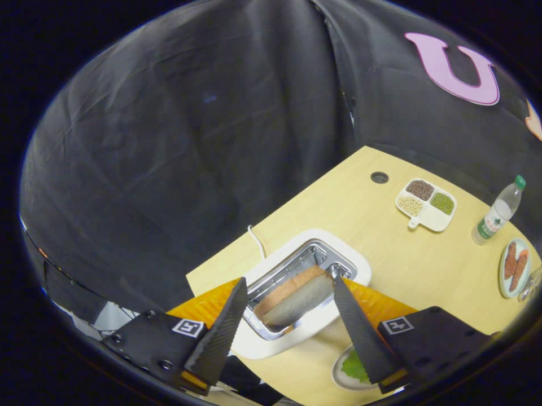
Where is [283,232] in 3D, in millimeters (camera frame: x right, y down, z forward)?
(31, 85, 455)

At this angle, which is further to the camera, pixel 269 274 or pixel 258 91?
pixel 258 91

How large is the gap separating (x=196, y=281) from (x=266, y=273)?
0.31m

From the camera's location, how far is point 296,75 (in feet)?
1.63

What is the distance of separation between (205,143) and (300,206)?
15.14 inches

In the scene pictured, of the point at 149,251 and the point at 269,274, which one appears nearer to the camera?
the point at 269,274

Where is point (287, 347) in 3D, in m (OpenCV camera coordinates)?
(0.009, 0.166, 0.130)

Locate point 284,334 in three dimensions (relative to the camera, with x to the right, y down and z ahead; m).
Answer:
(0.008, 0.155, 0.143)

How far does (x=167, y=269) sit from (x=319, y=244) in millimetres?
836

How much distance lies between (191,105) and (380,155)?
66.9cm

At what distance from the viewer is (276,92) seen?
53.6cm

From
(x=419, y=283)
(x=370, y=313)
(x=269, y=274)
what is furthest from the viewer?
(x=419, y=283)

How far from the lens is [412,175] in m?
0.45

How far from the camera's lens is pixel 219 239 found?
0.79 m

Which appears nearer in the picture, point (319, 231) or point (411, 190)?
point (319, 231)

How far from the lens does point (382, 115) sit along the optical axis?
1.667 feet

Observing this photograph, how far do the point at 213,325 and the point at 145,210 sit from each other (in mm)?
657

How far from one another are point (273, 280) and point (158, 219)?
58.6 cm

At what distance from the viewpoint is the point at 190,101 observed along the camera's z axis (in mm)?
448

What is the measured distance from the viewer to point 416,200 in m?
0.36

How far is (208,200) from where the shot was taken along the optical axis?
2.193 feet

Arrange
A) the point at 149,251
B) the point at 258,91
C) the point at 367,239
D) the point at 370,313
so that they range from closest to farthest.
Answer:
the point at 370,313 < the point at 367,239 < the point at 258,91 < the point at 149,251

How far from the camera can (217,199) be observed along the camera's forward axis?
2.242 feet
